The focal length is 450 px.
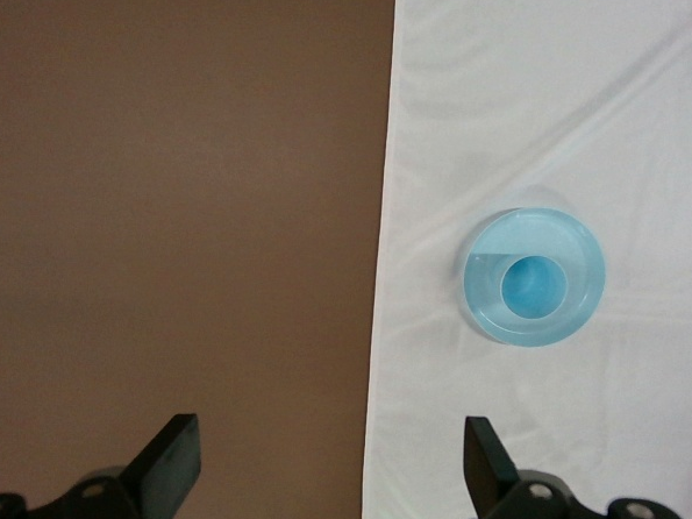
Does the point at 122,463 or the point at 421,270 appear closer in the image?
the point at 421,270

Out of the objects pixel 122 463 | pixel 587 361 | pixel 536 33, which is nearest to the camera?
pixel 536 33

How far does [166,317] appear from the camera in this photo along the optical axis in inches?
24.61

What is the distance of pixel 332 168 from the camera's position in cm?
58.8

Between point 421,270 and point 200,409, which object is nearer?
point 421,270

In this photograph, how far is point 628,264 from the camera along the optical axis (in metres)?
0.582

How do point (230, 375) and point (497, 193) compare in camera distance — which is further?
point (230, 375)

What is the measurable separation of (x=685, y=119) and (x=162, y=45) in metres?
0.668

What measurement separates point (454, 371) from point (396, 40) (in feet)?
1.441

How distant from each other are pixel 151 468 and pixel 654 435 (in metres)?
0.716

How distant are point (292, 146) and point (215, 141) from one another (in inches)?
3.95

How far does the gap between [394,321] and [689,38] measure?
50.5 centimetres

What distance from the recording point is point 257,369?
62.7cm

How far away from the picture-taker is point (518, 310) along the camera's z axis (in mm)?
585

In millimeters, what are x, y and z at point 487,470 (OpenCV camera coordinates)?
(38, 57, 118)

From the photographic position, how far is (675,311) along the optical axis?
587 millimetres

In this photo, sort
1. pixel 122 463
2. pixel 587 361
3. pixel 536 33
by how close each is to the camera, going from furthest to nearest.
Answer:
pixel 122 463
pixel 587 361
pixel 536 33

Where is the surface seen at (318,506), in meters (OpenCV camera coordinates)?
(-0.041, 0.362, 0.649)

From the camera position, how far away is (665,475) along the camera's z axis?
0.615 m

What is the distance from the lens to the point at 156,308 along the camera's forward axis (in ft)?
2.049

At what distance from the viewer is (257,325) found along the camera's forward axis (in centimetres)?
61.9

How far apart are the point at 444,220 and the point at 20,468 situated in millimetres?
711

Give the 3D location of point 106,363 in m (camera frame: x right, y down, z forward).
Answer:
(-0.338, 0.147, 0.638)
